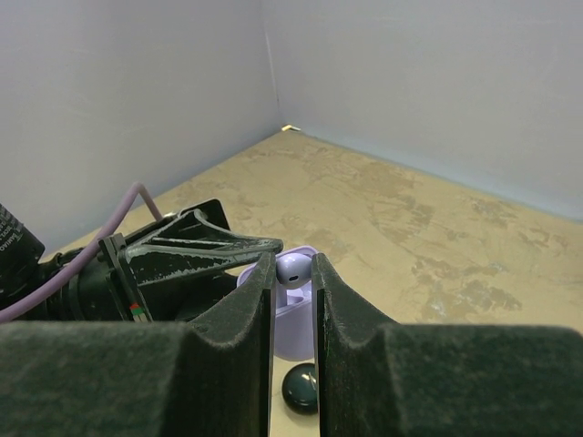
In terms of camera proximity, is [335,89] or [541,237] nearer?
[541,237]

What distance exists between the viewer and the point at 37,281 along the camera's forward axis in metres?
0.22

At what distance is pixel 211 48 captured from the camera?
710 millimetres

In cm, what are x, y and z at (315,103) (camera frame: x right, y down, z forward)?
(4.0, -26.4, 78.8)

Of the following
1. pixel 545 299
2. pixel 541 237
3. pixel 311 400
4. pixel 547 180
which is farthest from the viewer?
pixel 547 180

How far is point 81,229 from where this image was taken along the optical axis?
26.07 inches

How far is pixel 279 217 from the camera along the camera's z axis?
589 mm

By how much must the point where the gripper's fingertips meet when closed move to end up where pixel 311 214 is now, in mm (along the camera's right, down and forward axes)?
(25, -30, 434)

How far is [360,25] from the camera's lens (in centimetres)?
61.2

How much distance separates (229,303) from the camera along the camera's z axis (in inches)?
3.51

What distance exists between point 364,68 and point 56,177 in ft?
1.88

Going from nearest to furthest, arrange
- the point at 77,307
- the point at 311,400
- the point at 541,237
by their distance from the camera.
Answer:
the point at 311,400 < the point at 77,307 < the point at 541,237

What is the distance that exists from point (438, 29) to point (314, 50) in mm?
266

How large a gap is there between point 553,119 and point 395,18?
0.28m

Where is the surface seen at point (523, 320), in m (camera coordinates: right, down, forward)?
(0.244, 0.106, 0.382)

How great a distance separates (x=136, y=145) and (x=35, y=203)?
0.641ft

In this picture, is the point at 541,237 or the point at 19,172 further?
the point at 19,172

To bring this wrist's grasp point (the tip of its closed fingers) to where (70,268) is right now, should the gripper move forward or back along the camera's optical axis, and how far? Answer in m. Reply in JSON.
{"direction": "forward", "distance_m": 0.058}

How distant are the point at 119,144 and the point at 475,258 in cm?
62.3

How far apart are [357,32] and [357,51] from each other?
3.2cm

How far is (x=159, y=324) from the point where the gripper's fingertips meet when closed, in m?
0.12

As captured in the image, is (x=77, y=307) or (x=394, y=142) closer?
(x=77, y=307)

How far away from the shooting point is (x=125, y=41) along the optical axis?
0.60m

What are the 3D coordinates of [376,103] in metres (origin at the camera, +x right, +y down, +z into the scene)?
(0.149, -0.226, 0.671)

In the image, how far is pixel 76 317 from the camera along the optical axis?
0.725ft

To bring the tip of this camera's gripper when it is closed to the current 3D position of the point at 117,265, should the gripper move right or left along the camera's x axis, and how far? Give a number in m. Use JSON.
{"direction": "left", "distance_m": 0.096}

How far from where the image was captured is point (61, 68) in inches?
21.78
